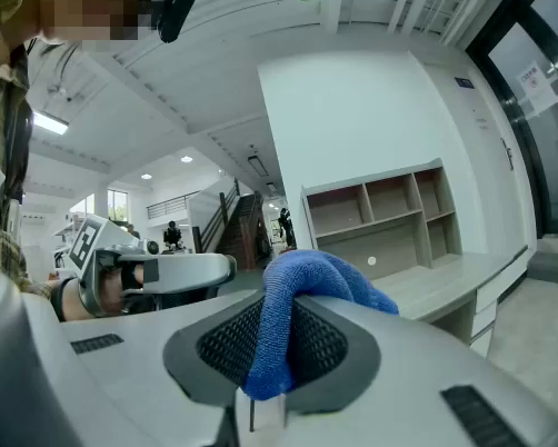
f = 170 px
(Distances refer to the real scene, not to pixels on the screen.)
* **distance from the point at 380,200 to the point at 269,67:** 125.3 centimeters
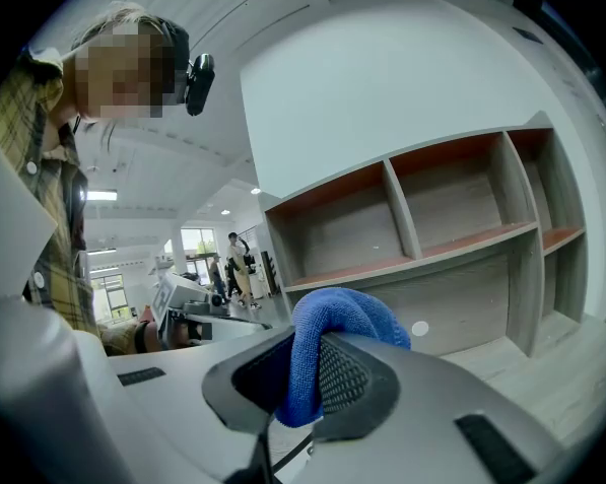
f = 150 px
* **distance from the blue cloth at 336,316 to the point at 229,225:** 429.2 centimeters
